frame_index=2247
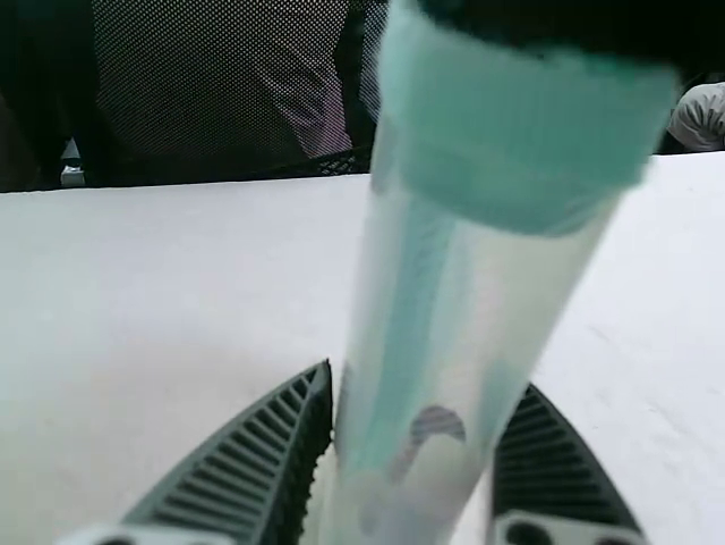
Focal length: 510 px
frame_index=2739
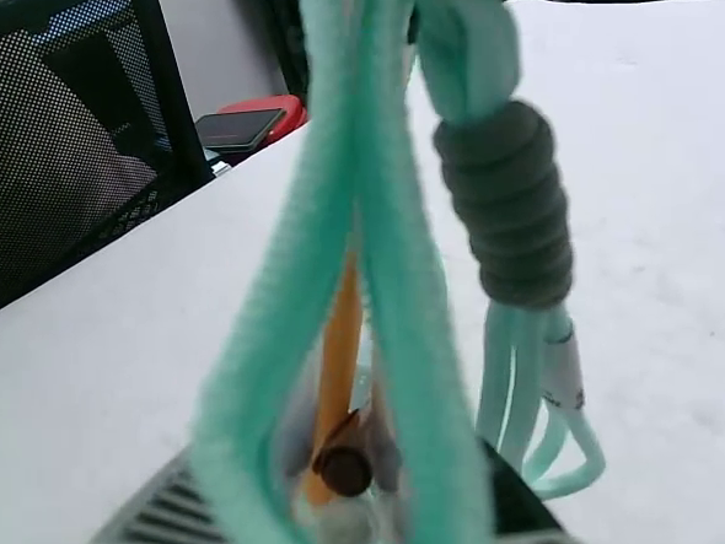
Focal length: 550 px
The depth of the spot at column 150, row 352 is 0.36 m.
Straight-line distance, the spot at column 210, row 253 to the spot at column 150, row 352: 0.10 m.
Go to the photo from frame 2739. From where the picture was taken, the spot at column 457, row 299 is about 0.32 m away.
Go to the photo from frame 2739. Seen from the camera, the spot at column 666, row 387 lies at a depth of 0.24 m.
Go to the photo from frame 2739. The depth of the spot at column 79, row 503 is 0.29 m.
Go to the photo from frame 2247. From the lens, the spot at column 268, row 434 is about 0.10 m away.
